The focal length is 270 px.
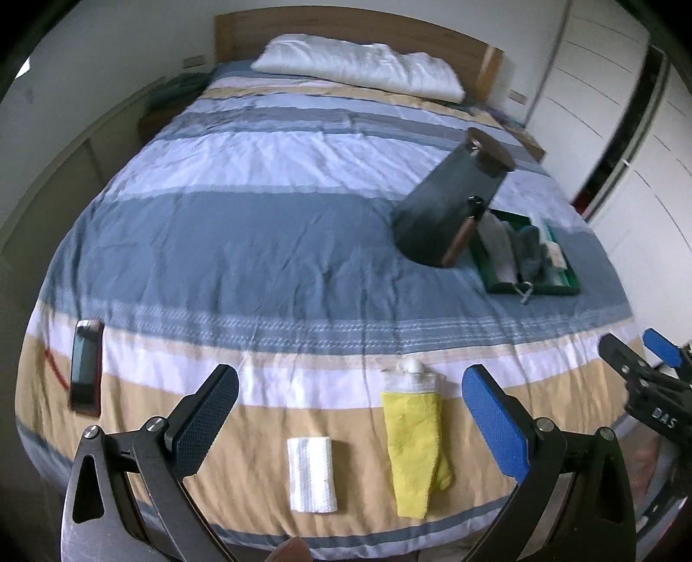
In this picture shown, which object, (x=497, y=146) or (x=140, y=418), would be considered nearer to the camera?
(x=140, y=418)

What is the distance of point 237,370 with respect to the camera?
0.308m

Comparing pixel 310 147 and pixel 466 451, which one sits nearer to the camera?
pixel 466 451

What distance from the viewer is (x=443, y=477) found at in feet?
0.838

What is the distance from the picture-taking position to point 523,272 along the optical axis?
0.439m

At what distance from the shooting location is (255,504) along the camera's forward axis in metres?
0.224

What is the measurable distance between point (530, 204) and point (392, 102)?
783 mm

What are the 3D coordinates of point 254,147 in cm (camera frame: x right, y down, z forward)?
(-24.6, -38.5, 59.4)

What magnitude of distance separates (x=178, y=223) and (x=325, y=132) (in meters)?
0.515

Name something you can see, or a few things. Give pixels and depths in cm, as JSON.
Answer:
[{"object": "bed", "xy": [268, 242], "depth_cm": 42.0}]

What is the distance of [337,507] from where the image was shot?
8.92 inches

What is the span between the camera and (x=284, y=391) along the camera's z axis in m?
0.304

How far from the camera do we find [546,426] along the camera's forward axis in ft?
0.203

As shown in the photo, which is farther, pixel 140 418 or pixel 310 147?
pixel 310 147

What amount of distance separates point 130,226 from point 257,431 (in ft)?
1.553

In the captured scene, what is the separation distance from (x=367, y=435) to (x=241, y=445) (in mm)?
152

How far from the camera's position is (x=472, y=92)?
1.311 metres

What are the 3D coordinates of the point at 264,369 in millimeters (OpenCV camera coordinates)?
(-104, 95, 314)
